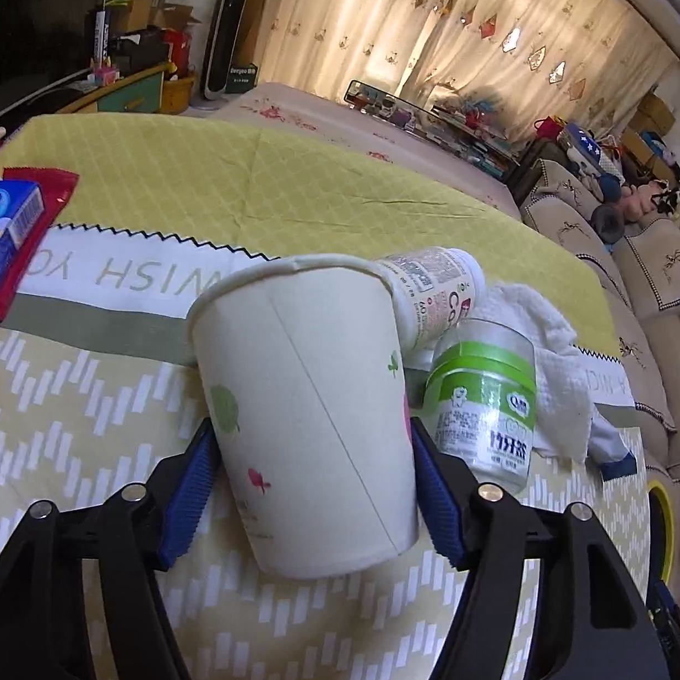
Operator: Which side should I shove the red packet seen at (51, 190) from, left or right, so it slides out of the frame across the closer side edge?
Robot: right
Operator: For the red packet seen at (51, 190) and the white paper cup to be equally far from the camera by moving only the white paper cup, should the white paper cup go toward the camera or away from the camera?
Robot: away from the camera
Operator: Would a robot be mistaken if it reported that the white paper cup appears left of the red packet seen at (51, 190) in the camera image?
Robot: yes
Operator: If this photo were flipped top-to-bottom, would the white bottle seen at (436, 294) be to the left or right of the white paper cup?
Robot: right
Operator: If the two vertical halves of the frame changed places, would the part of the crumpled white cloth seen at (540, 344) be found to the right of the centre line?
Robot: no
